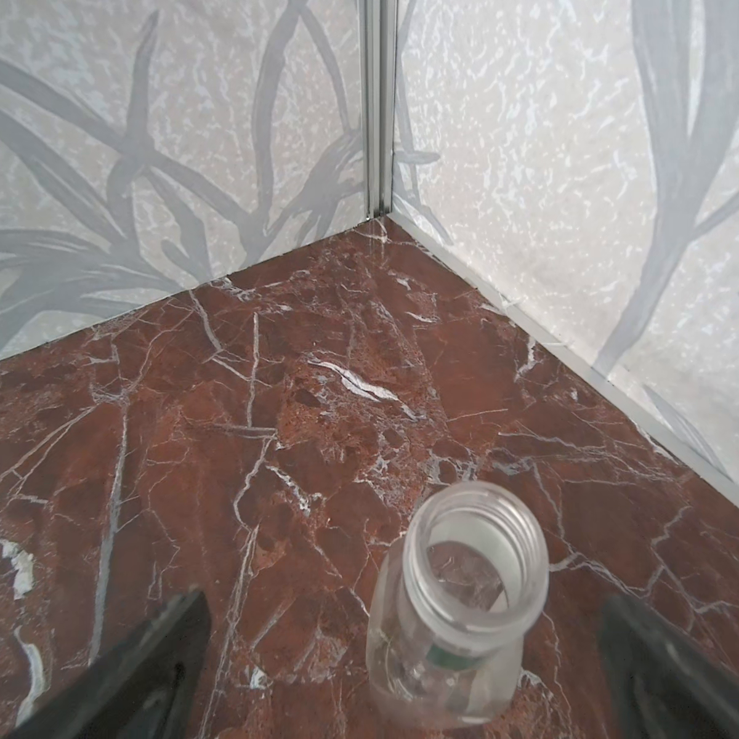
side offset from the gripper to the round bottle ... 1.6 cm to the right
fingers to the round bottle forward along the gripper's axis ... 1.7 cm
